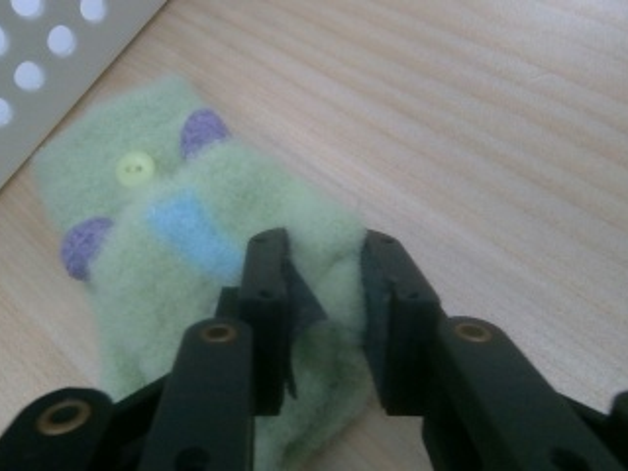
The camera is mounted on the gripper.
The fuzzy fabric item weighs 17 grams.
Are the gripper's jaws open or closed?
The jaws are partly open, with a gap between their tips.
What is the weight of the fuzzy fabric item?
The fuzzy fabric item weighs 17 grams.
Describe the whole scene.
A dark two-jawed gripper is positioned over a fuzzy green fabric item with purple rounded patches, a blue patch and a pale button. The item lies on a light wood-grain surface. Part of a grey panel with round holes shows in the top left corner.
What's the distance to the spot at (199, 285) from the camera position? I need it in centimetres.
9.4 centimetres
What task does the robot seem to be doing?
It seems to be grasping or picking up a soft fabric item from a wooden surface.
